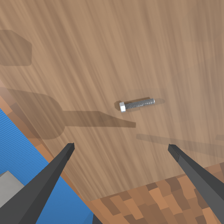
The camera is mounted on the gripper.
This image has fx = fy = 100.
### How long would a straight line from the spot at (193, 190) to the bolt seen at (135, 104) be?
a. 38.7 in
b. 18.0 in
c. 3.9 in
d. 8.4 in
d

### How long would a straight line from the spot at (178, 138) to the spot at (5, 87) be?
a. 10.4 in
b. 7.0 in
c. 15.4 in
a

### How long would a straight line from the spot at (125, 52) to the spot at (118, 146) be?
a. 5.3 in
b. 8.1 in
a

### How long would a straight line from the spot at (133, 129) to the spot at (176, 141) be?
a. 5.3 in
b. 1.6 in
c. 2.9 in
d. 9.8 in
c

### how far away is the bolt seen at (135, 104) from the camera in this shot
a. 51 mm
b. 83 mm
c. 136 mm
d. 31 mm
c

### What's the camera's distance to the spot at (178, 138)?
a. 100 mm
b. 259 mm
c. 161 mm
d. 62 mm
c

